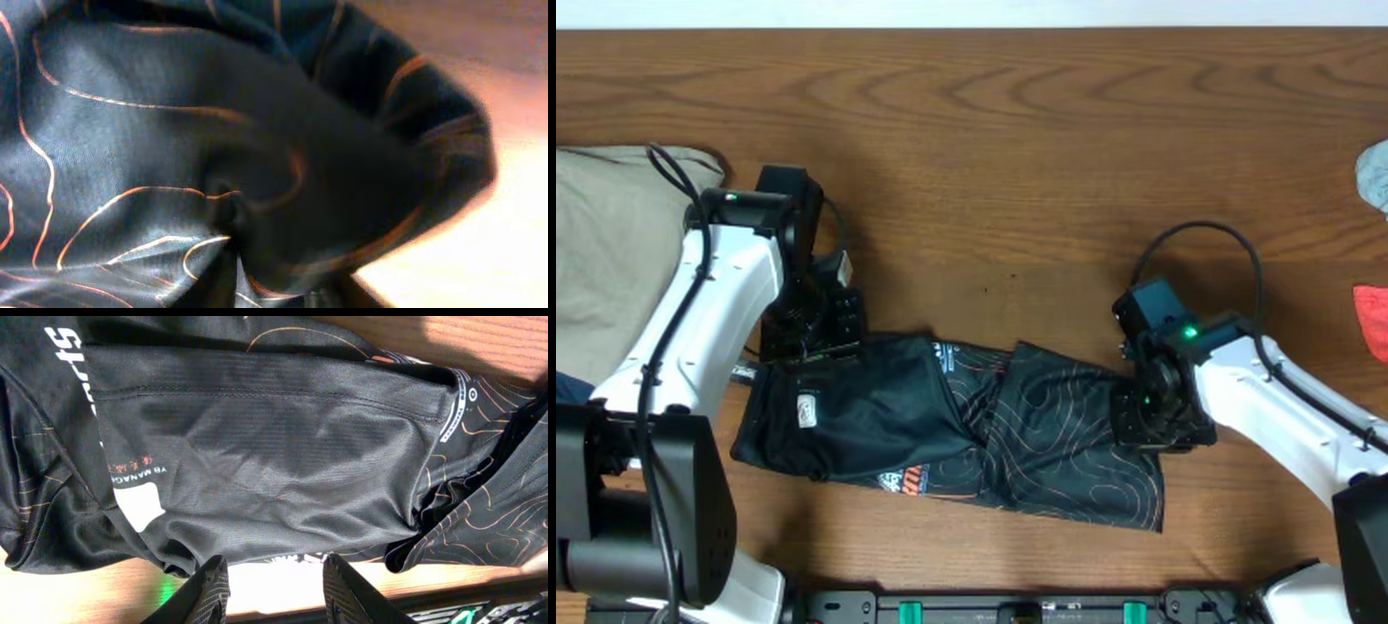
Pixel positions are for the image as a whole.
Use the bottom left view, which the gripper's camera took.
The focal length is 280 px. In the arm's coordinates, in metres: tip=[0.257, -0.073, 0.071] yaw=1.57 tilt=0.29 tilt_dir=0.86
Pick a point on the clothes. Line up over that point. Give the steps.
Clothes: pixel (274, 462)
Going straight down, the gripper lands at: (244, 448)
Error right in the picture ≈ 0.017 m
Error up in the picture ≈ -0.011 m
Picture right, in the arm's axes = (cos(yaw), sin(yaw)) = (cos(1.57), sin(1.57)) = (0.001, 1.000)
Picture up, in the arm's axes = (-sin(yaw), cos(yaw)) = (-1.000, 0.001)
Move = error right × picture right + error up × picture up = 0.017 × (0.001, 1.000) + (-0.011) × (-1.000, 0.001) = (0.011, 0.017) m
New position = tip + move = (0.257, -0.073) + (0.011, 0.017) = (0.268, -0.056) m
Length of the move = √(0.011² + 0.017²) = 0.02025 m
Already lined up (within 0.02 m)? 0.02025 ≥ 0.02, so no
